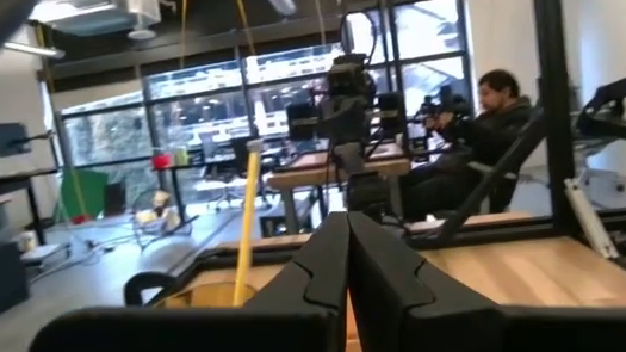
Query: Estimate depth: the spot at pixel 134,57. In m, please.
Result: 4.64
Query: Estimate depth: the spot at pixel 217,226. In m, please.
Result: 4.31
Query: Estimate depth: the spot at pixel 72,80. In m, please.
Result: 4.75
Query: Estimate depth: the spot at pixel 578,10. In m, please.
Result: 3.64
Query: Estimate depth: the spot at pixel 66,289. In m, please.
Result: 3.07
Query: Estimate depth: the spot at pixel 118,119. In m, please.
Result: 4.76
